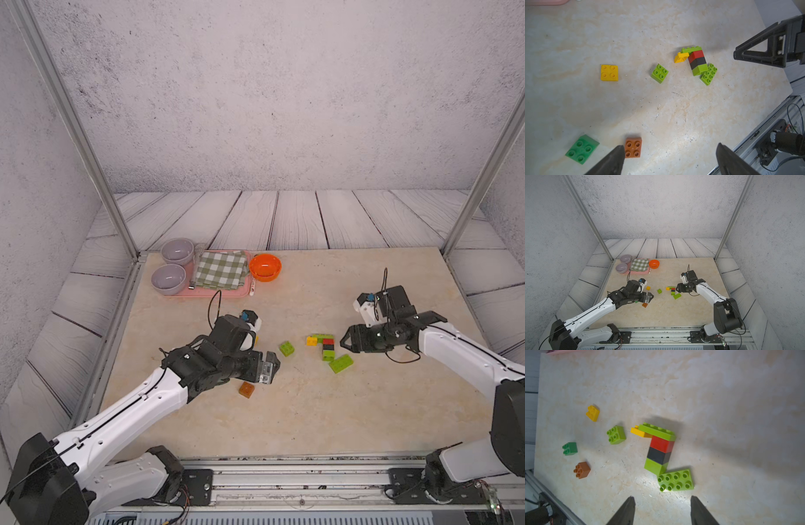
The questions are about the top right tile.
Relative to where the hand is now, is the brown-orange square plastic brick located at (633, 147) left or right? left
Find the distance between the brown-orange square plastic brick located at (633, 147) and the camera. 19.3 centimetres
